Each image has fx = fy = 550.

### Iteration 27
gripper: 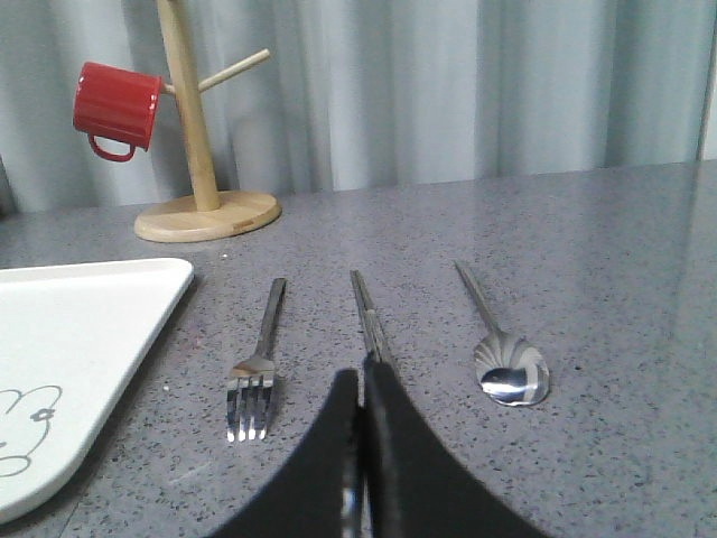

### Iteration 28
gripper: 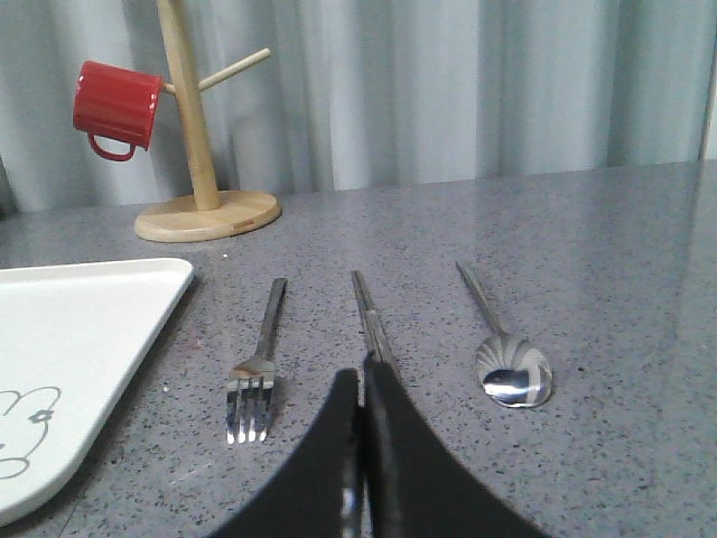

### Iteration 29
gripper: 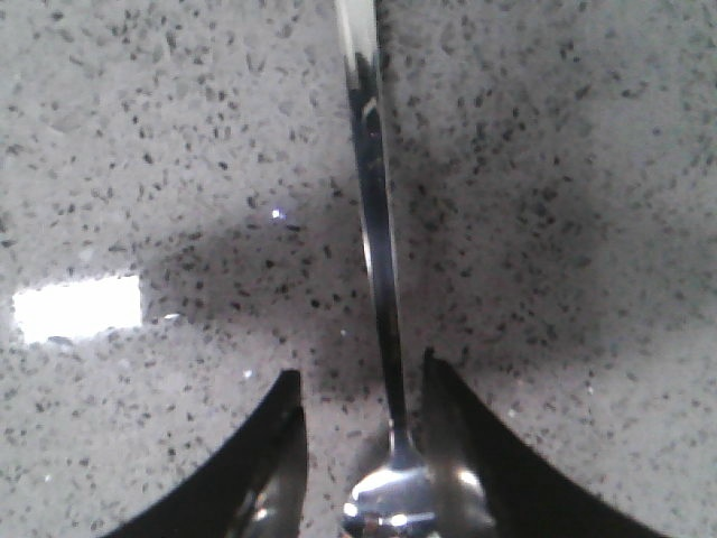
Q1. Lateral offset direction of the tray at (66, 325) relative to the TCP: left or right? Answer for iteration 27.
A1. left

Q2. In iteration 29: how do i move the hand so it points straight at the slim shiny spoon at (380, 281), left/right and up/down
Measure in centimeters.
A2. 0 to the right; 2 up

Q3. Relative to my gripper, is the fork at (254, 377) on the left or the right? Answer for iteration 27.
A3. left

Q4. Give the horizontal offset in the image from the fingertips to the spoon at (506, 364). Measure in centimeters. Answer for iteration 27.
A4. 8 to the right

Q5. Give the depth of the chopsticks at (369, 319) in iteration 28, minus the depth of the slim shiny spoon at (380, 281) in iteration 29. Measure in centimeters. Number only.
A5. 22

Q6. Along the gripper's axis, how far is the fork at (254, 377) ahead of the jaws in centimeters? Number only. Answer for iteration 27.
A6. 15

